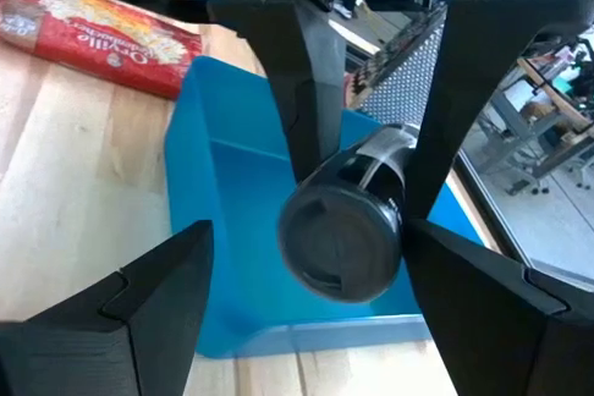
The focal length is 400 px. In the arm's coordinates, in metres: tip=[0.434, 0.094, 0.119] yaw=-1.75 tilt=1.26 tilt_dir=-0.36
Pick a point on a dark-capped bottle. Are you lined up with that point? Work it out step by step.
Dark-capped bottle: pixel (342, 236)
Going straight down, the gripper lands at: (319, 241)
Error right in the image ≈ 0.001 m
Error up in the image ≈ -0.004 m
Image right, in the arm's axes = (cos(yaw), sin(yaw)) = (cos(-1.75), sin(-1.75)) = (-0.178, -0.984)
Image up, in the arm's axes = (-sin(yaw), cos(yaw)) = (0.984, -0.178)
Move = error right × image right + error up × image up = 0.001 × (-0.178, -0.984) + (-0.004) × (0.984, -0.178) = (-0.004, 0.000) m
Goal = tip + move = (0.434, 0.094) + (-0.004, 0.000) = (0.430, 0.094) m
Length of the move = √((-0.004)² + 0.000²) = 0.004 m
Lined up (within 0.02 m)? 0.004 < 0.02, so yes
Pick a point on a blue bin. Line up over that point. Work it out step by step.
Blue bin: pixel (212, 176)
Going straight down, the gripper lands at: (319, 241)
Error right in the image ≈ -0.017 m
Error up in the image ≈ 0.076 m
Image right, in the arm's axes = (cos(yaw), sin(yaw)) = (cos(-1.75), sin(-1.75)) = (-0.178, -0.984)
Image up, in the arm's axes = (-sin(yaw), cos(yaw)) = (0.984, -0.178)
Move = error right × image right + error up × image up = -0.017 × (-0.178, -0.984) + 0.076 × (0.984, -0.178) = (0.078, 0.003) m
Goal = tip + move = (0.434, 0.094) + (0.078, 0.003) = (0.512, 0.097) m
Length of the move = √(0.078² + 0.003²) = 0.078 m
Lined up before the move (within 0.02 m)? 0.078 ≥ 0.02, so no
